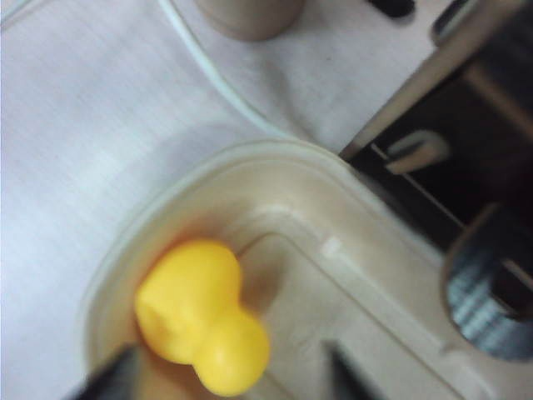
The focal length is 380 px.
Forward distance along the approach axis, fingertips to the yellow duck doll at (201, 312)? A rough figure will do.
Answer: approximately 3 cm
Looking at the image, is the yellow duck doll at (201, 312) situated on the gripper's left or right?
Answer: left
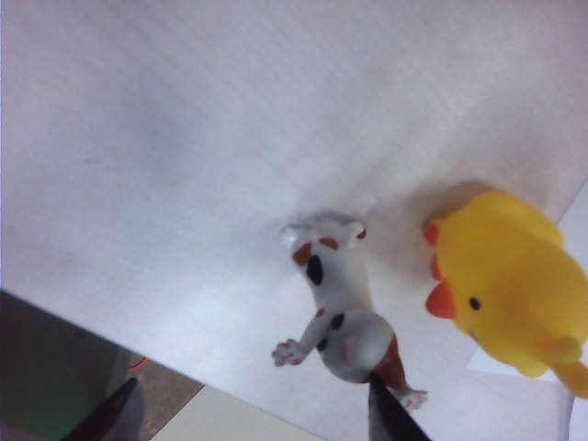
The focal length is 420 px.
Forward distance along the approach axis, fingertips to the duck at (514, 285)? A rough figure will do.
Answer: approximately 2 cm
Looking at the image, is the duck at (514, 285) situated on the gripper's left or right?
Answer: right
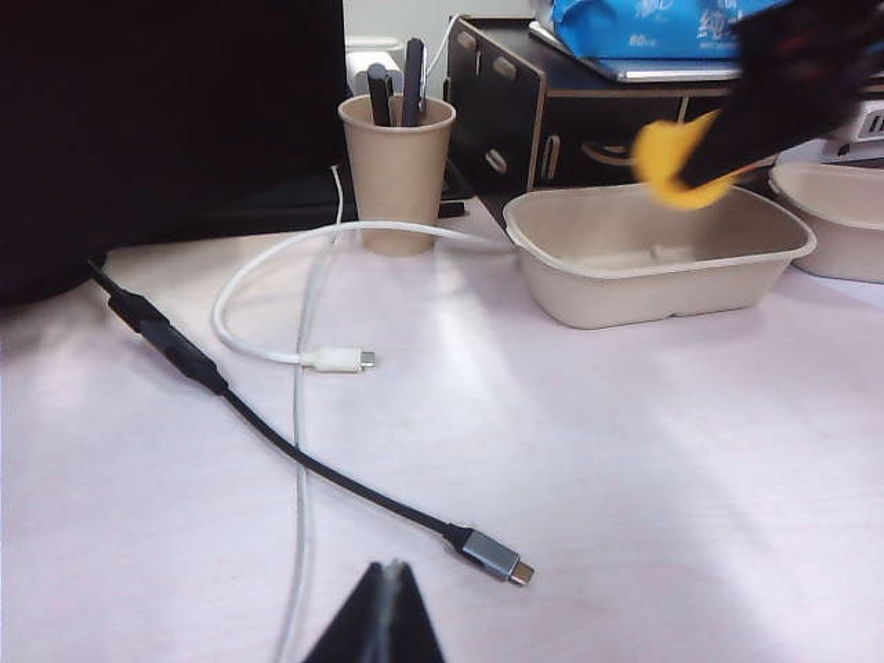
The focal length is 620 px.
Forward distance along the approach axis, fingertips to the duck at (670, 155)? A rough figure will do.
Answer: approximately 26 cm
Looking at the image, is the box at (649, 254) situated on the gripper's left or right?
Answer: right
